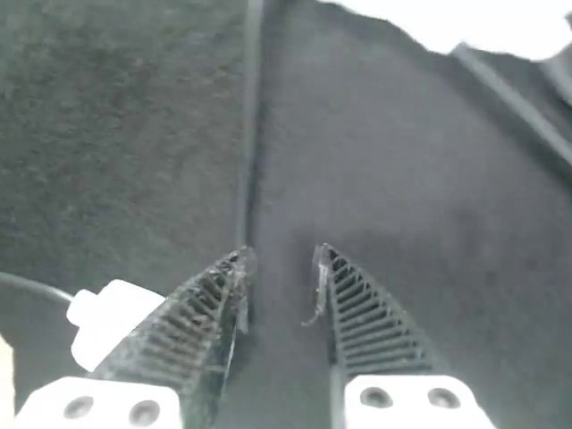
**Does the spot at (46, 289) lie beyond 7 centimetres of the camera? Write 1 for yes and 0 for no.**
1

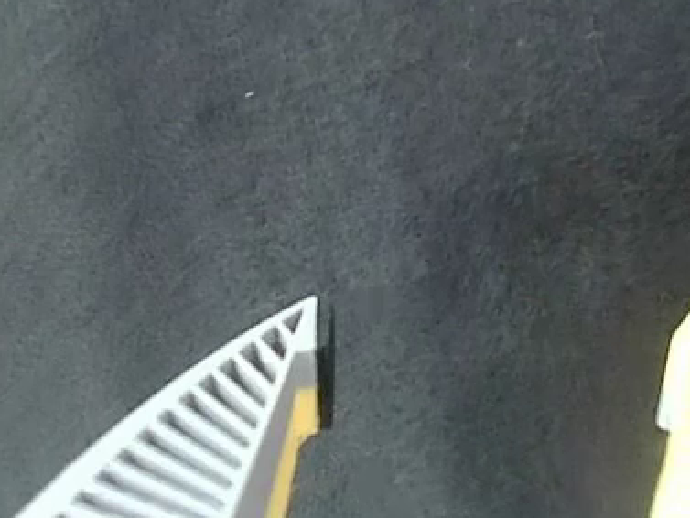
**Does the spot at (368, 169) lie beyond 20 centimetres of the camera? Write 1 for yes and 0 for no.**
0

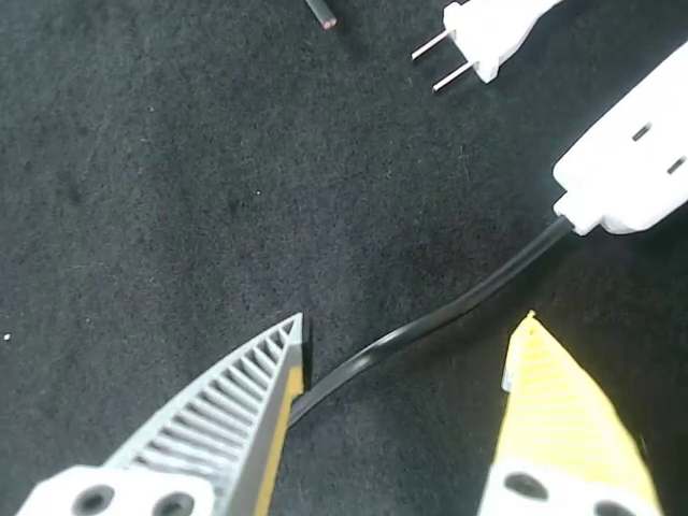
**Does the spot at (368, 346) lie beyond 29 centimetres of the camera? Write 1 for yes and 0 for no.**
0

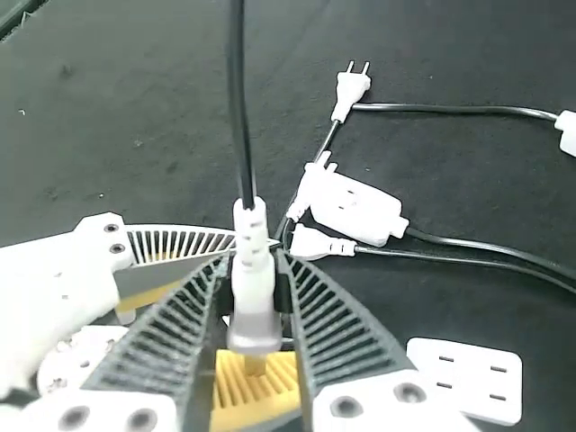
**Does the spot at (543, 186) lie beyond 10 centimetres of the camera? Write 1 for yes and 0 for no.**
1

